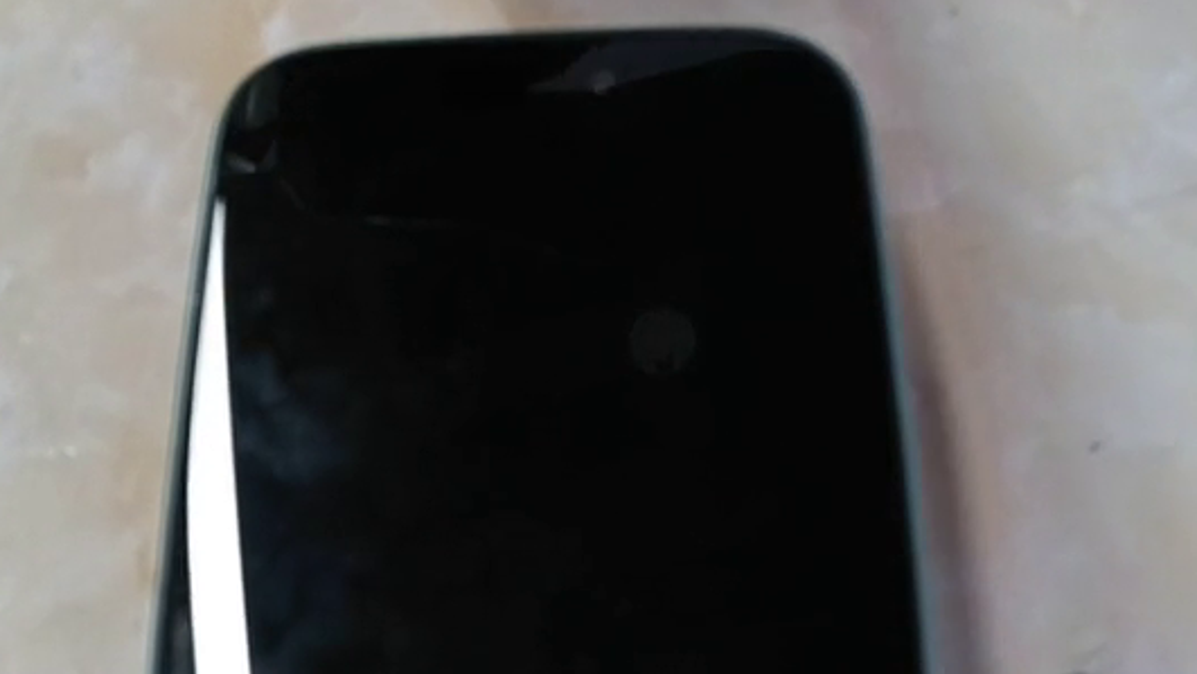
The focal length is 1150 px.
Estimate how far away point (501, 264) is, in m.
0.111
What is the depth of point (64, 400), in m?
0.151
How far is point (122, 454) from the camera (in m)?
0.148
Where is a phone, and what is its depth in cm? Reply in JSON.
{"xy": [546, 501], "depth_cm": 10.3}
